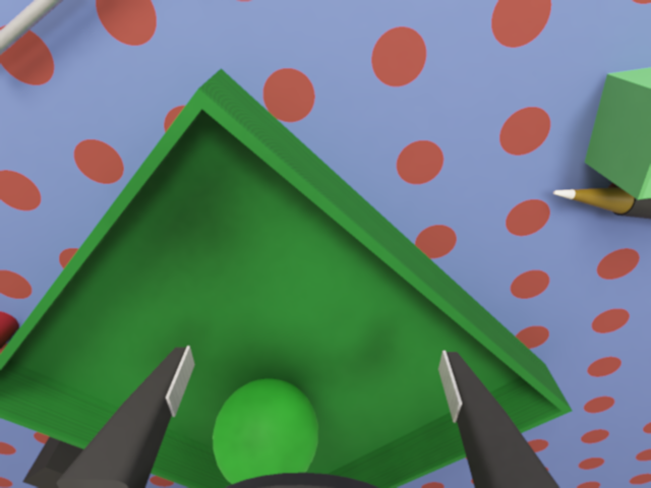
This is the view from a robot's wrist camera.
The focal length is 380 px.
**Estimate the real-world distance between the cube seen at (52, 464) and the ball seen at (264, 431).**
Somewhere around 15.7 cm.

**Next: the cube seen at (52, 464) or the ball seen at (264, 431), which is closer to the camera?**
I'd say the ball.

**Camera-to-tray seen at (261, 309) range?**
About 19.7 cm from the camera.

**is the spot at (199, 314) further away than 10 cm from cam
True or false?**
true

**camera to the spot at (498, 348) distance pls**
17.4 cm.

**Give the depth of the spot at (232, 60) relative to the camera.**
Roughly 13.3 cm.

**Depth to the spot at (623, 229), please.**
Around 17.4 cm.

